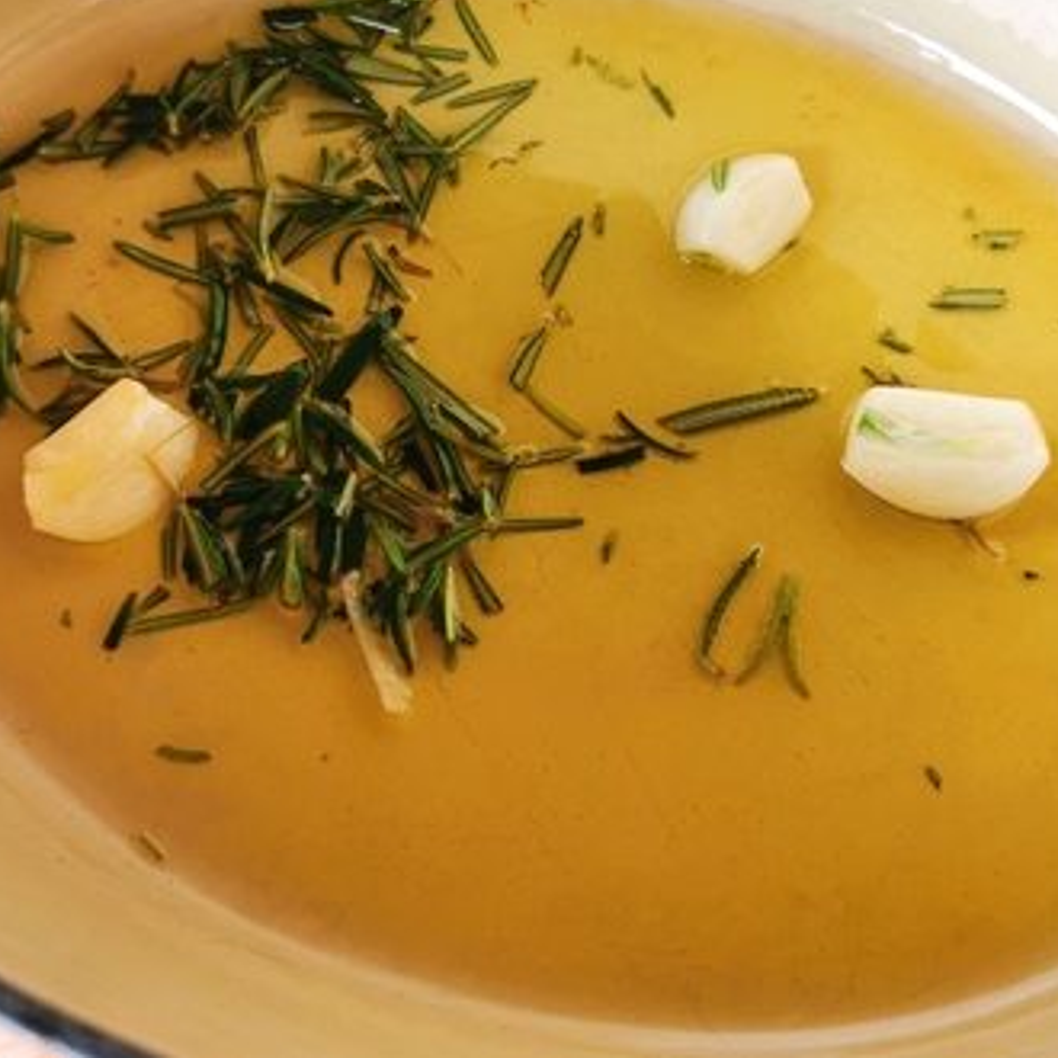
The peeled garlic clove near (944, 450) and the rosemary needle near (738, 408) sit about 26 millimeters from each other.
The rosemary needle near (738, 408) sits 362 millimeters from the camera.
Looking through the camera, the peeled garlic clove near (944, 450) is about 352 millimeters away.
